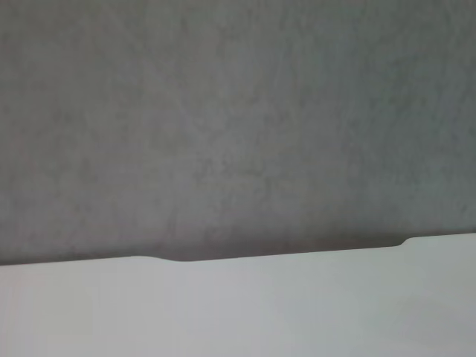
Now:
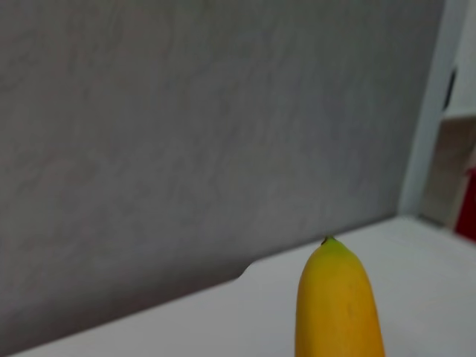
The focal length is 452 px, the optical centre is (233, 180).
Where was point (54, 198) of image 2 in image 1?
[250, 142]
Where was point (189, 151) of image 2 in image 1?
[363, 117]
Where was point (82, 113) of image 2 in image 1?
[283, 70]
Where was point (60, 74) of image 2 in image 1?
[273, 34]
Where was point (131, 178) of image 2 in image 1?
[311, 134]
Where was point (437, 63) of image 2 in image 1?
out of view
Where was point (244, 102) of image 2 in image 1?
[419, 77]
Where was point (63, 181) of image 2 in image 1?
[259, 128]
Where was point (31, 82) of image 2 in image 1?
[251, 38]
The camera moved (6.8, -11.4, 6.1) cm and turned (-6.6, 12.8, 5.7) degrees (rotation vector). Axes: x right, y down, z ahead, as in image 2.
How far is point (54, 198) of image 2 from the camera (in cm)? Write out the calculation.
Same point in image 1: (250, 142)
Lens distortion: small
Without the rotation = (250, 142) rotated by (6.6, -12.8, -5.7) degrees = (141, 91)
Parallax in y = 91 - 198 = -107 px
Pixels from centre = 91 - 180 = -89 px
Depth = (focal length * move down - pixels from centre * move ahead) / parallax = (452 * (-11.4) - (-89) * 6.1) / (-107) = (-5152.8 - (-542.9)) / (-107) = -4609.9 / (-107) = 43.1 cm
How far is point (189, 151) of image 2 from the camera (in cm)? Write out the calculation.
Same point in image 1: (363, 117)
Lens distortion: small
Without the rotation = (363, 117) rotated by (6.6, -12.8, -5.7) degrees = (251, 58)
Parallax in y = 58 - 151 = -93 px
Pixels from centre = 58 - 180 = -122 px
Depth = (focal length * move down - pixels from centre * move ahead) / parallax = (452 * (-11.4) - (-122) * 6.1) / (-93) = (-5152.8 - (-744.2)) / (-93) = -4408.6 / (-93) = 47.4 cm
